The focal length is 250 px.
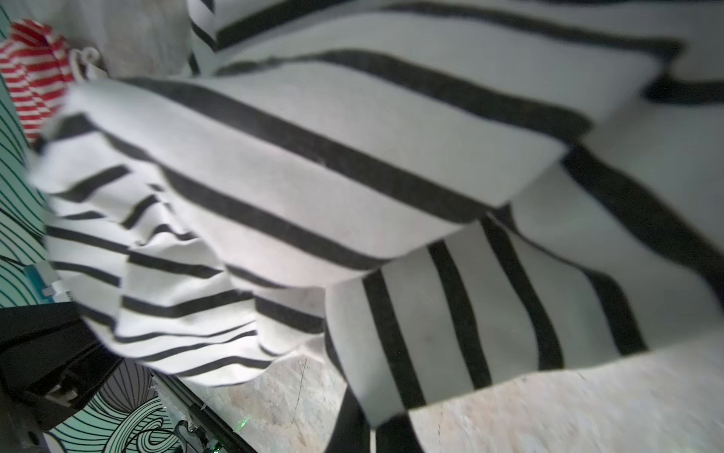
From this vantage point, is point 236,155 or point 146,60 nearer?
point 236,155

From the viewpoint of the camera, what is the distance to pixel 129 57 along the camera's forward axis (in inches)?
7.44

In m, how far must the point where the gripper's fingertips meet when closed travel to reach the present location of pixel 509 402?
0.066

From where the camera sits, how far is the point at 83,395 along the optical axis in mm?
155

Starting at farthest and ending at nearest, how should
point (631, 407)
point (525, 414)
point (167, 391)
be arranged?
point (167, 391) > point (525, 414) > point (631, 407)

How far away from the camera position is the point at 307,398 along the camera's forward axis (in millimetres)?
204

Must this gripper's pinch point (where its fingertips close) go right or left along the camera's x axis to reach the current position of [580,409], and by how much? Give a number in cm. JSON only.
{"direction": "right", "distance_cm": 7.9}

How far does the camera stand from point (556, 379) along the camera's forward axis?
0.095 m

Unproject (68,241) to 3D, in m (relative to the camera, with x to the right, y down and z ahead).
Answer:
(-0.154, 0.009, 0.130)

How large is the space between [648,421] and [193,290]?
0.174m

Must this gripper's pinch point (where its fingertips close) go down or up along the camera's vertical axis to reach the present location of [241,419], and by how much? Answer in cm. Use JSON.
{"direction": "down", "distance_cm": 17.5}

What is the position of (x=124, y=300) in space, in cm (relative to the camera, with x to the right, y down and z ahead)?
(-10.9, 3.2, 11.2)

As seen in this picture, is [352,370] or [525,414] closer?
[352,370]

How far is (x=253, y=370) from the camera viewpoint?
0.420ft

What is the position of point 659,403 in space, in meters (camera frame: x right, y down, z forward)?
(0.092, 0.054, 0.081)

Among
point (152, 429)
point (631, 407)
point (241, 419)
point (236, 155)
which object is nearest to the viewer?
point (236, 155)

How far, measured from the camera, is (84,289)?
0.450ft

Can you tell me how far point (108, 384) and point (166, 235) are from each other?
624mm

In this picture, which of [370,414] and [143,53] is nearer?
[370,414]

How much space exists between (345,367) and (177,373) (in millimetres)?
118

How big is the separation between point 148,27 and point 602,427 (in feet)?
0.998

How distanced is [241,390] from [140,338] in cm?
20.5

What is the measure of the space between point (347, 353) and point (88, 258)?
15.5 cm

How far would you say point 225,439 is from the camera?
0.350 metres

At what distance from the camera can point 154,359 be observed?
0.416 feet

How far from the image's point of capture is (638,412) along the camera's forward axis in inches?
3.33

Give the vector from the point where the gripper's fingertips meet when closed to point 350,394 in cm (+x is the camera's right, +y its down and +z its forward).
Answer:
(-0.4, -0.8, -2.7)
